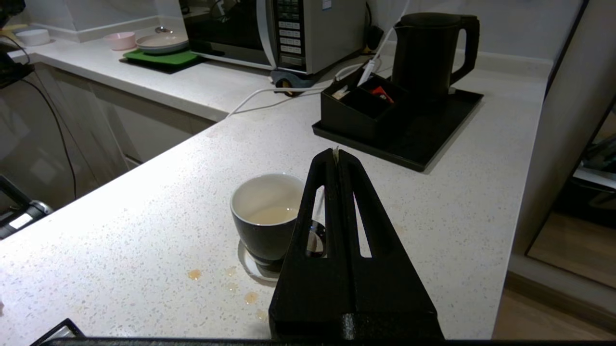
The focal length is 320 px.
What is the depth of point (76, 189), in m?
1.58
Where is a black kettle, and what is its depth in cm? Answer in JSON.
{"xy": [426, 30], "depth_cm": 60.2}
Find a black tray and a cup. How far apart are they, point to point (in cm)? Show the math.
Black tray: at (411, 149), depth ≈ 58.1 cm
Cup: at (266, 198), depth ≈ 38.0 cm
Gap across the image ≈ 25.4 cm
Depth gap = 58.1 - 38.0 = 20.1 cm
Straight-line distance = sqrt(gap across the image^2 + depth gap^2) = sqrt(25.4^2 + 20.1^2) = 32.4 cm
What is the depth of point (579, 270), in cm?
133.1
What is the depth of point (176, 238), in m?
0.44
